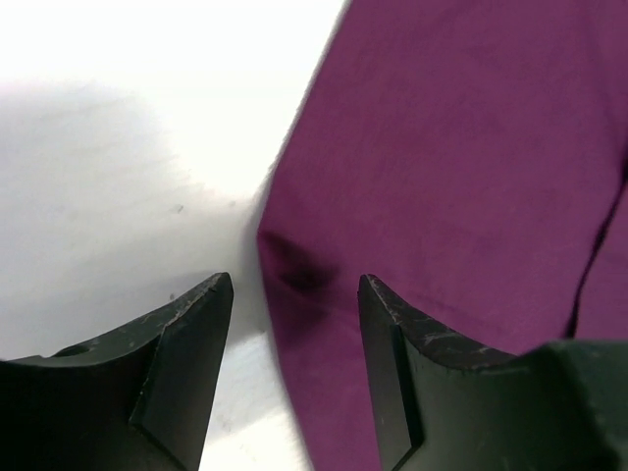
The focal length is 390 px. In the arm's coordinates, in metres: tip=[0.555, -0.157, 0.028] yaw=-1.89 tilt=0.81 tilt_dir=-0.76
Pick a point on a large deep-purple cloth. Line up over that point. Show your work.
Large deep-purple cloth: at (449, 167)
Going straight down, the gripper lands at: (286, 278)
Error right in the picture ≈ 0.078 m
Error up in the picture ≈ 0.044 m
Picture right, in the arm's axes = (cos(yaw), sin(yaw)) = (cos(-1.89), sin(-1.89)) = (-0.314, -0.949)
Picture up, in the arm's axes = (-sin(yaw), cos(yaw)) = (0.949, -0.314)
Move = error right × picture right + error up × picture up = 0.078 × (-0.314, -0.949) + 0.044 × (0.949, -0.314) = (0.017, -0.088) m
New position = tip + move = (0.555, -0.157) + (0.017, -0.088) = (0.572, -0.245) m
Distance to move = √(0.017² + (-0.088)²) = 0.090 m
Lined up already (within 0.02 m)? 0.090 ≥ 0.02, so no
